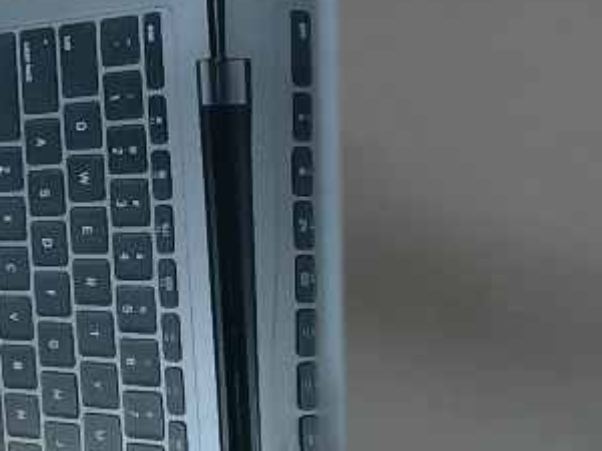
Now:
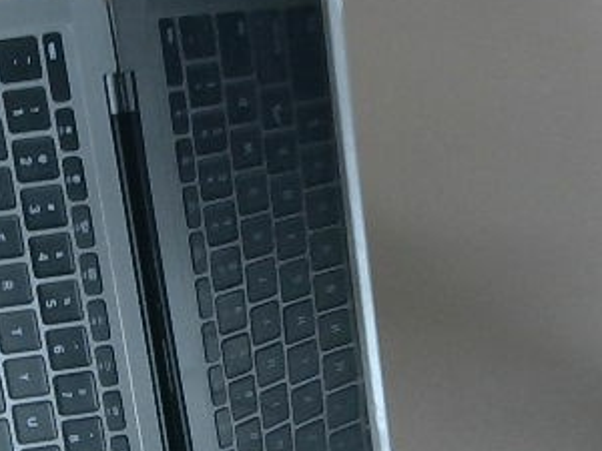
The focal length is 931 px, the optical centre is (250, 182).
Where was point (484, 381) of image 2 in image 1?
out of view
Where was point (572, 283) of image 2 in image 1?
out of view
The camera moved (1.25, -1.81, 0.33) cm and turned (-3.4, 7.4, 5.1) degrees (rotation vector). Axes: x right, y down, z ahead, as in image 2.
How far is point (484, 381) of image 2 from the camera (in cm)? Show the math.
Same point in image 1: out of view, so can't triangulate
Depth by eye ≈ 38.1 cm
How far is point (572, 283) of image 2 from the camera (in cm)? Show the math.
Same point in image 1: out of view, so can't triangulate
Depth by eye ≈ 37.5 cm
